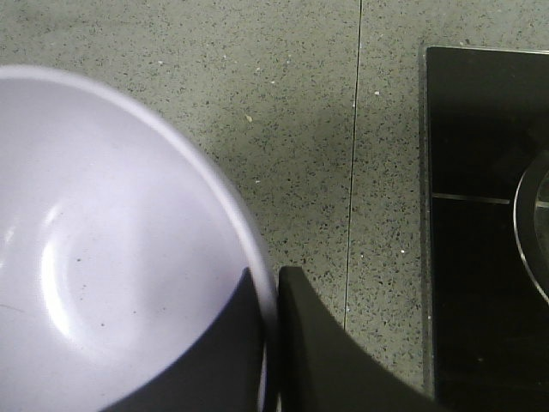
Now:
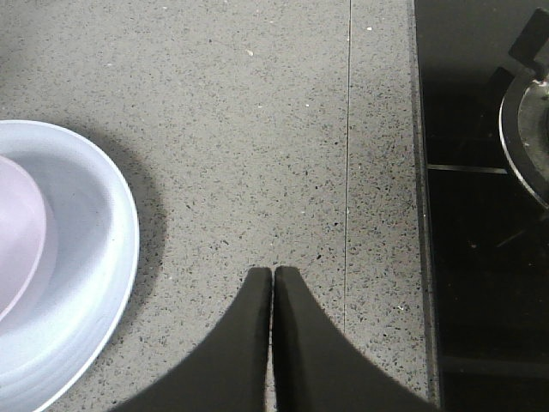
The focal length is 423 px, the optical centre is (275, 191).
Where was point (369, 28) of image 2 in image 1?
[376, 93]
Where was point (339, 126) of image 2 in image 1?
[340, 209]
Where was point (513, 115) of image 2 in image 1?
[529, 204]
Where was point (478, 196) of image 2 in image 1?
[487, 299]
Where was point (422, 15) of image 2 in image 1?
[434, 79]
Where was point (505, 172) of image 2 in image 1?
[518, 271]
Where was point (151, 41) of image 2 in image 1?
[145, 101]
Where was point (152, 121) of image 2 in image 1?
hidden
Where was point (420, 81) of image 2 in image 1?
[430, 159]
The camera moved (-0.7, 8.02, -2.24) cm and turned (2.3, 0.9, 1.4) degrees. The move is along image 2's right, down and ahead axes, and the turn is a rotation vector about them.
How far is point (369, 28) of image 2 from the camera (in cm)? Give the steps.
Same point in image 1: (376, 93)
Lens distortion: small
Corrected for the turn = (376, 93) rotated by (-2.3, -0.9, -1.4) degrees = (366, 109)
Disparity in y = 109 − 28 = 81 px
Pixels from centre = 109 − 191 = -82 px
Depth = (focal length × move down − pixels from centre × move ahead) / disparity = (423 × 8.02 − (-82) × (-2.24)) / 81 = (3392.46 − 183.68) / 81 = 3208.78 / 81 = 39.6 cm
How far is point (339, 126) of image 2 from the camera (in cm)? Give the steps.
Same point in image 1: (340, 209)
Lens distortion: small
Corrected for the turn = (340, 209) rotated by (-2.3, -0.9, -1.4) degrees = (334, 224)
Disparity in y = 224 − 126 = 98 px
Pixels from centre = 224 − 191 = 33 px
Depth = (focal length × move down − pixels from centre × move ahead) / disparity = (423 × 8.02 − 33 × (-2.24)) / 98 = (3392.46 − (-73.92)) / 98 = 3466.38 / 98 = 35.4 cm
